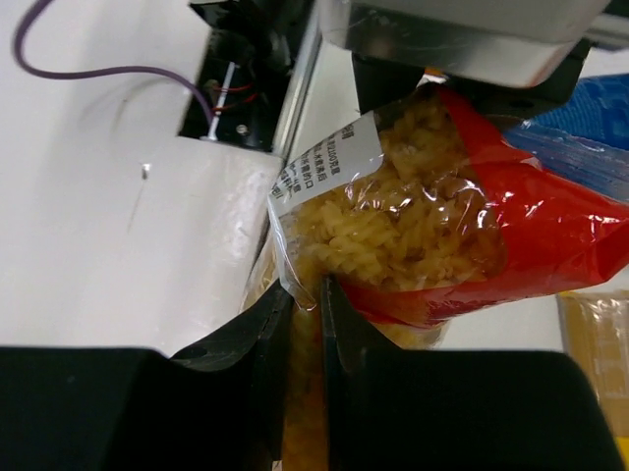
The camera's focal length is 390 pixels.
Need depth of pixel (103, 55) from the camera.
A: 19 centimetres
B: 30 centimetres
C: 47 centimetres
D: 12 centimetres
C
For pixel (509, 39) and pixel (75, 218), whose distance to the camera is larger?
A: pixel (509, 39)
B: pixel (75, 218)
B
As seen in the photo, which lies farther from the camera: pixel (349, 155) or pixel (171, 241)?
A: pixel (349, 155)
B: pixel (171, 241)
B
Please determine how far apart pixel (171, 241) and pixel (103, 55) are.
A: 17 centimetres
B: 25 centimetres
B
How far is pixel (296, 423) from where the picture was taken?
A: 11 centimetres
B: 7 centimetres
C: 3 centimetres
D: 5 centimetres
A
